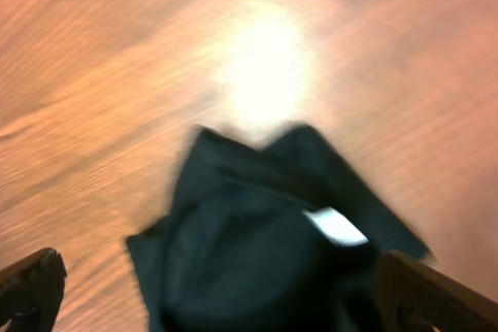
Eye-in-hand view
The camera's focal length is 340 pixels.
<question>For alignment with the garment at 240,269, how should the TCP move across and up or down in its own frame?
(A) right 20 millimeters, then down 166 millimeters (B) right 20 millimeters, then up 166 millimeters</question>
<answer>(A)</answer>
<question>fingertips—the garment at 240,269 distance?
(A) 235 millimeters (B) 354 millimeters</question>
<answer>(A)</answer>
